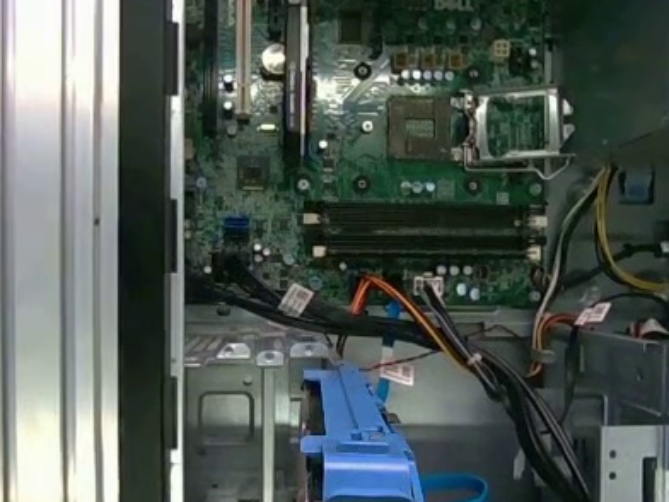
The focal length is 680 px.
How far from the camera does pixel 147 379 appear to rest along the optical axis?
28.1 centimetres

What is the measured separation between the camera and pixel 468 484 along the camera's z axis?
1.095 feet

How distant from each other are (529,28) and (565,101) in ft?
0.209

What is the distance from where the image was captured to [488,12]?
464 millimetres

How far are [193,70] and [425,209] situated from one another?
0.577ft

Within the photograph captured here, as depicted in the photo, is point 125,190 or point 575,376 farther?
point 575,376

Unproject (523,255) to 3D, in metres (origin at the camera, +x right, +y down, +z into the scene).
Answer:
(0.125, 0.003, 0.453)

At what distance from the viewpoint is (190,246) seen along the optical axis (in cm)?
43.7

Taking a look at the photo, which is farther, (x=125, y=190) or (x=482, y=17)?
(x=482, y=17)

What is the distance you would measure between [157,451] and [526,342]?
0.278 metres

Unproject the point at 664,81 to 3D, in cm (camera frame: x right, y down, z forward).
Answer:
(16.3, -8.3, 34.1)

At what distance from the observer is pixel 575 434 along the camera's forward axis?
0.415m

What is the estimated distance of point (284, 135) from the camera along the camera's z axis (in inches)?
17.54

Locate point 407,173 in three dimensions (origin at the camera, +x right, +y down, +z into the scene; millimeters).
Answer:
(48, -51, 455)

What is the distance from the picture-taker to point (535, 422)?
1.203 ft

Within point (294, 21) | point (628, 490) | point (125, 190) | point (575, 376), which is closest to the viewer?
point (125, 190)

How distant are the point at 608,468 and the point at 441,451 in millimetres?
171

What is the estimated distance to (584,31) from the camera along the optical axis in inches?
16.89

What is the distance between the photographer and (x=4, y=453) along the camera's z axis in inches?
17.39

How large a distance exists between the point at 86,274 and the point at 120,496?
0.208 metres

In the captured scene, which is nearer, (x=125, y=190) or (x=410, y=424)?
(x=125, y=190)

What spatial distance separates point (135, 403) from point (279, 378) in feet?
0.592

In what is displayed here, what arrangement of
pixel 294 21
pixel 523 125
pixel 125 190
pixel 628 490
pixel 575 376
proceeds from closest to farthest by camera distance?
pixel 125 190, pixel 628 490, pixel 575 376, pixel 294 21, pixel 523 125
